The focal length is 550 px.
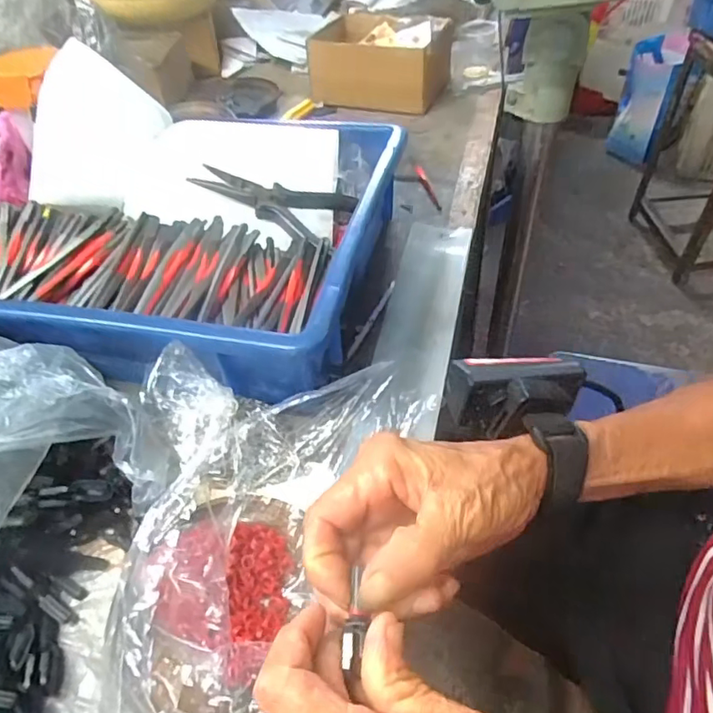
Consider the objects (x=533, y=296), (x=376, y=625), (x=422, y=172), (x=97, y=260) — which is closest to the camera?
(x=376, y=625)

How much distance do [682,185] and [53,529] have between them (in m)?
1.747

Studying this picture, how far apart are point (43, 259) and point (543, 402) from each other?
34.8 centimetres

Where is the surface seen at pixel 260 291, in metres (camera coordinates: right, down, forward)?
(-0.063, -0.042, 0.368)

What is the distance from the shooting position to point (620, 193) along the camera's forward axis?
1.671 meters

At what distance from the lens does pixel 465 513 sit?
0.718 ft

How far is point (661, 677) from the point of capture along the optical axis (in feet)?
1.152

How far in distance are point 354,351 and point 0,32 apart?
19.83 inches

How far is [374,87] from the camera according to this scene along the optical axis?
64.8cm

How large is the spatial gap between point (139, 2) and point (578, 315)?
1.057 meters

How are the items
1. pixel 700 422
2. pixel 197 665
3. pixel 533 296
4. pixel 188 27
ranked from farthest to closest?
pixel 533 296, pixel 188 27, pixel 700 422, pixel 197 665

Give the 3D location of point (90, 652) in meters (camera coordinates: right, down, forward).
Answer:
(-0.133, 0.149, 0.269)

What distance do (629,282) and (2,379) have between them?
1427 millimetres

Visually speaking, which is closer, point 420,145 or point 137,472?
point 137,472

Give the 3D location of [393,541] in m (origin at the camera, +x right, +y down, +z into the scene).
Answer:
(0.015, 0.074, 0.216)

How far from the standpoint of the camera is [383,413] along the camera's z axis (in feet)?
1.040

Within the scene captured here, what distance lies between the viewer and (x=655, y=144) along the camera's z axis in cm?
170.7

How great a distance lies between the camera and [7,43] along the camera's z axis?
57.0cm

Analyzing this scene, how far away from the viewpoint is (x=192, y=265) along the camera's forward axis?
0.383m

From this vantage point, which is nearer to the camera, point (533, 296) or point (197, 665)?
point (197, 665)

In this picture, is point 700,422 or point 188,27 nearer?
point 700,422

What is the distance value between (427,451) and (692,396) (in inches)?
6.38

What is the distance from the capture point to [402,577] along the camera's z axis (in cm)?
20.8
